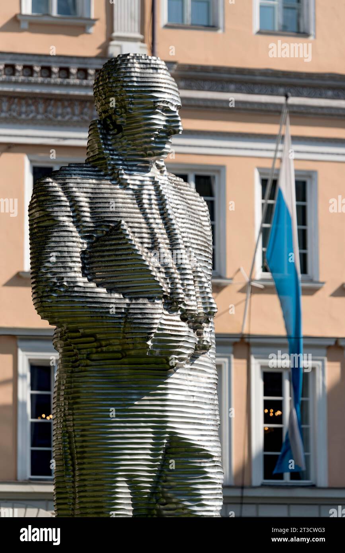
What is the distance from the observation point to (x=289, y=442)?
20.9m

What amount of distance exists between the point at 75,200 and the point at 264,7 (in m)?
17.7

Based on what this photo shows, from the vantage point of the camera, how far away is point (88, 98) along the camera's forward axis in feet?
76.3

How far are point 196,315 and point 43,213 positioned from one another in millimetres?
986

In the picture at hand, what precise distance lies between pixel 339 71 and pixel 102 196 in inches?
687

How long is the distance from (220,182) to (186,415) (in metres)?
16.5

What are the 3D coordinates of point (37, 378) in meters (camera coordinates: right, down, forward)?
(-2.12, 1.61, 22.66)

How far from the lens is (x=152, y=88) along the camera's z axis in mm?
8031

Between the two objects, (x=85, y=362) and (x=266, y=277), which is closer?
(x=85, y=362)

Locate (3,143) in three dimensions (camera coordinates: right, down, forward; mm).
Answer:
(-2706, -2128, 23172)

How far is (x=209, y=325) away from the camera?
7.93 metres

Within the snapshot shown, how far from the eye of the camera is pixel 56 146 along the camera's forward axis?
2317cm

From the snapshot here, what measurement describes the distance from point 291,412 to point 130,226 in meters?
13.4

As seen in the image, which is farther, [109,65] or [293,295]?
[293,295]

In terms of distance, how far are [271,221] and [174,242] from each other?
1632 centimetres

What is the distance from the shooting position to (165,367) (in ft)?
24.8

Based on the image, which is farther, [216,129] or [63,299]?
[216,129]

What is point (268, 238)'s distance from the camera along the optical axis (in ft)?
79.7

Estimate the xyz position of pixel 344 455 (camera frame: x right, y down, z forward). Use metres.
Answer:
(2.82, 2.93, 23.61)

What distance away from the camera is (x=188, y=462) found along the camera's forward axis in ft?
25.0

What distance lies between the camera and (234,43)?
80.1 feet
